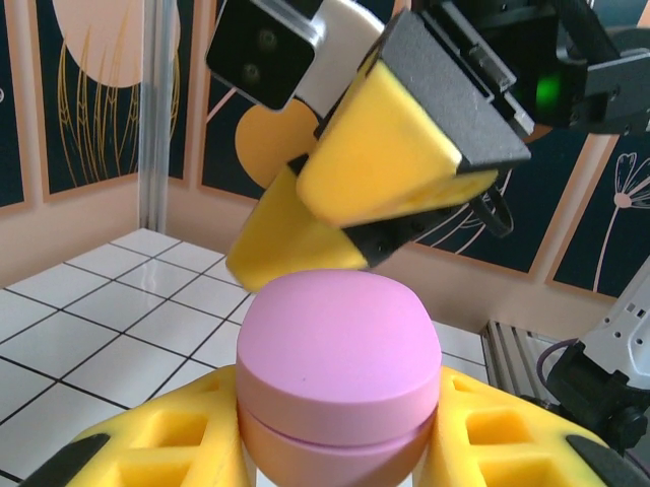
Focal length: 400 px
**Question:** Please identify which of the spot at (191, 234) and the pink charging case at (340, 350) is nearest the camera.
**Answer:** pink charging case at (340, 350)

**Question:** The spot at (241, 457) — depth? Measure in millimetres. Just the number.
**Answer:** 70

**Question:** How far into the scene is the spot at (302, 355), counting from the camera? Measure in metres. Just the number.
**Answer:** 0.068

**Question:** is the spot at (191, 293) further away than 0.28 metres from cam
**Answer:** yep

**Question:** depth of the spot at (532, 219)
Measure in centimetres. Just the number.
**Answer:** 69.4

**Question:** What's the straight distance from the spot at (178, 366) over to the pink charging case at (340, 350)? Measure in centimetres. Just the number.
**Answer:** 48.4

